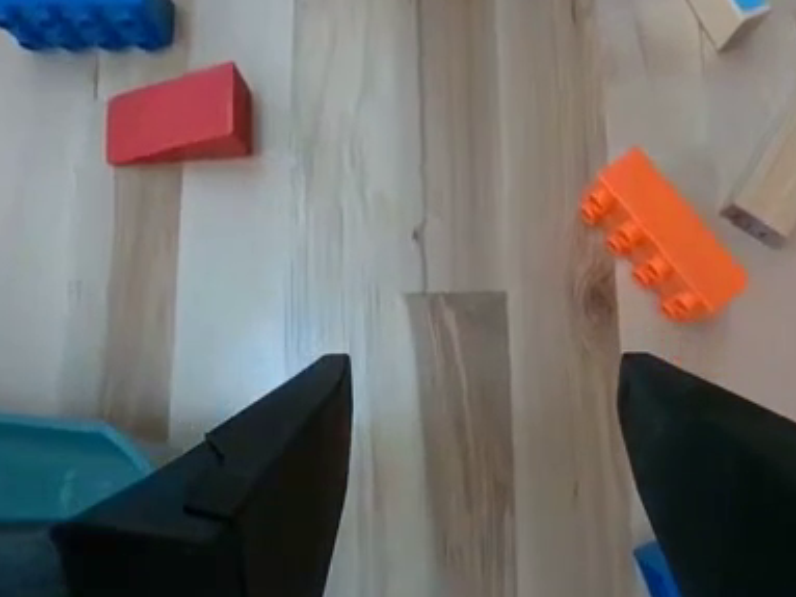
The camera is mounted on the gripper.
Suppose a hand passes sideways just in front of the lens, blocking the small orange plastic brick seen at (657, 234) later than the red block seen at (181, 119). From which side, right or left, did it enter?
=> left
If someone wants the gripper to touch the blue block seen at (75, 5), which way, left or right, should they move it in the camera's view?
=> left
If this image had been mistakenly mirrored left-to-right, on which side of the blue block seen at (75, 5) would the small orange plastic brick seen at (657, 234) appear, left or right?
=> left
